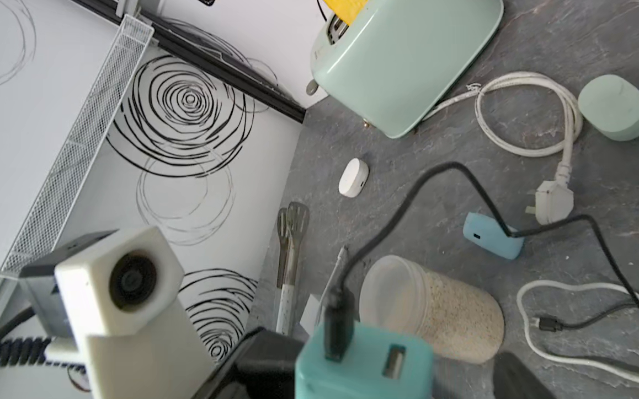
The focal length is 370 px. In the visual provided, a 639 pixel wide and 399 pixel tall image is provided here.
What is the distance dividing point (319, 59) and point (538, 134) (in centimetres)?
30.5

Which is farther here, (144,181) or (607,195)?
(144,181)

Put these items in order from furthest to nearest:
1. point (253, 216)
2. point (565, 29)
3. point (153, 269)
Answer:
point (253, 216) → point (565, 29) → point (153, 269)

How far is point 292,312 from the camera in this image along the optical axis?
2.088ft

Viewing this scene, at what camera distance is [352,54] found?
1.534ft

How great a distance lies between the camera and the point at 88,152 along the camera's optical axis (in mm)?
757

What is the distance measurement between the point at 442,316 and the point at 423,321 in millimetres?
20

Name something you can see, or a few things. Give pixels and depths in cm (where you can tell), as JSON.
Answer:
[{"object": "black cable", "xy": [427, 178]}, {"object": "small blue case", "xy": [491, 236], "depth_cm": 36.1}]

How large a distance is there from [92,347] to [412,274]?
219mm

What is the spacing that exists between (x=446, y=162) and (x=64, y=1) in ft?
2.55

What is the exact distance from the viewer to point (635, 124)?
0.28m

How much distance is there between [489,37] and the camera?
452 mm

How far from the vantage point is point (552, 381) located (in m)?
0.29

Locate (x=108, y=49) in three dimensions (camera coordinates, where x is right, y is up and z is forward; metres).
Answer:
(-0.404, 0.279, 0.775)

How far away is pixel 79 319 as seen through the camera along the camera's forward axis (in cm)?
15.5

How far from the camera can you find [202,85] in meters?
0.88

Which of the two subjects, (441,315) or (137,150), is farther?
(137,150)

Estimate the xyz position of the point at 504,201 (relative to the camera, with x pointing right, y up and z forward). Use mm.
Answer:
(203, -2, 381)
